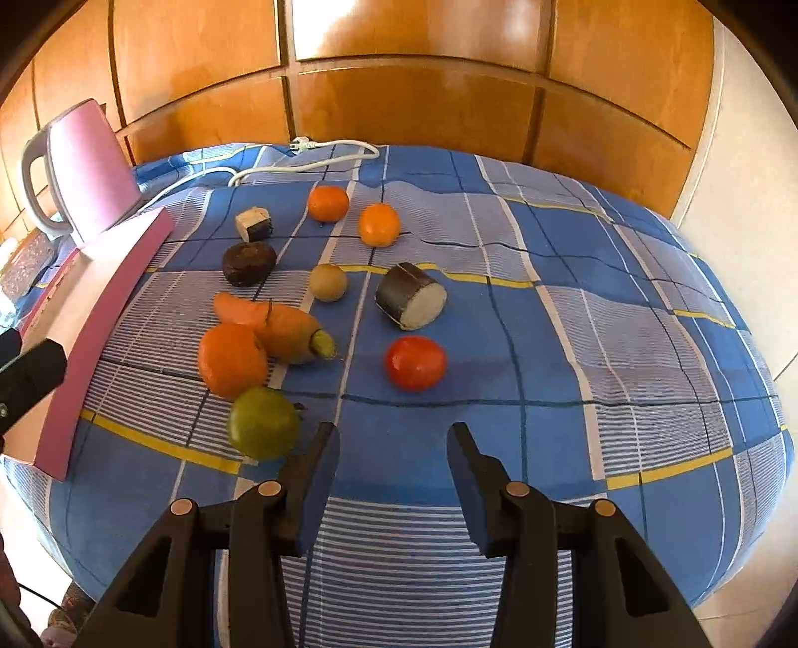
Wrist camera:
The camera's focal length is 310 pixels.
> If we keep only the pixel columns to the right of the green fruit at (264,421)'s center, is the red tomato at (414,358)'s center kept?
yes
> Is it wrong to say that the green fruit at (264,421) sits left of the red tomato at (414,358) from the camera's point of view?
no
